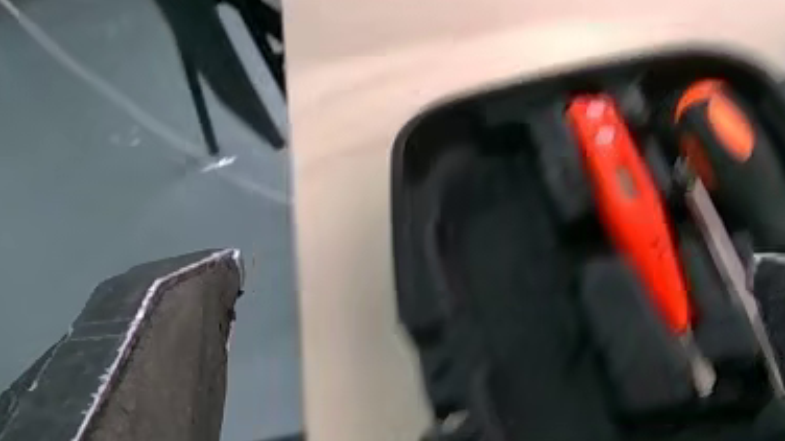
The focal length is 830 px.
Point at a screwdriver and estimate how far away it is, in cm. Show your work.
Pixel: (631, 205)
Opposite edges: (622, 253), (671, 236)
Apparent size = √((671 - 622)² + (253 - 236)²) = 52 px
True size ≈ 1.7 cm
Depth = focal length × true size / apparent size = 830 × 1.7 / 52 = 27.1 cm
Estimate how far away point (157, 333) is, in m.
0.07
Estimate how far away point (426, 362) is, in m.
0.23
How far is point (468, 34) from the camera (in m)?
0.39
